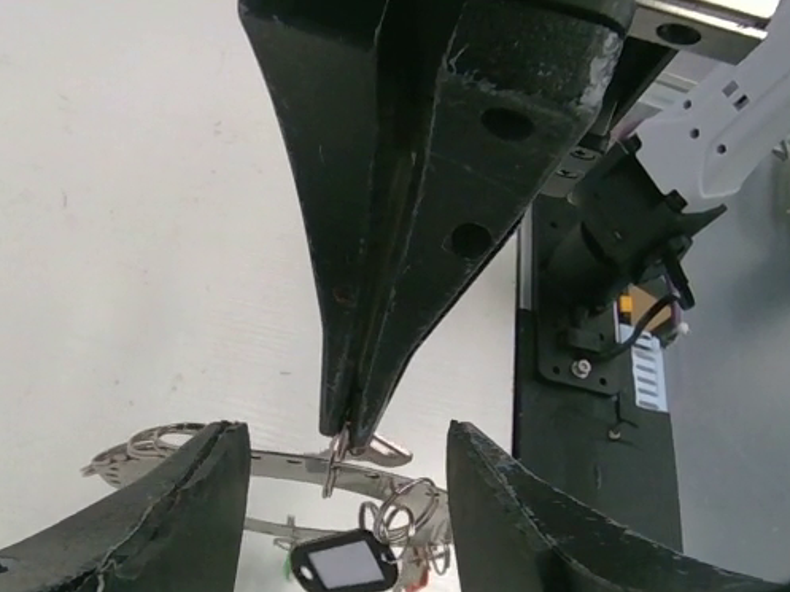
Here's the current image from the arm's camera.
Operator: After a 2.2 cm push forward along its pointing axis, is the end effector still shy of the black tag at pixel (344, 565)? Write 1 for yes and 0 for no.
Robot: 0
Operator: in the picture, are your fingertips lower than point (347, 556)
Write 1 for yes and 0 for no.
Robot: 0
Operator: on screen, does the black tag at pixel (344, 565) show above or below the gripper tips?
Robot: below
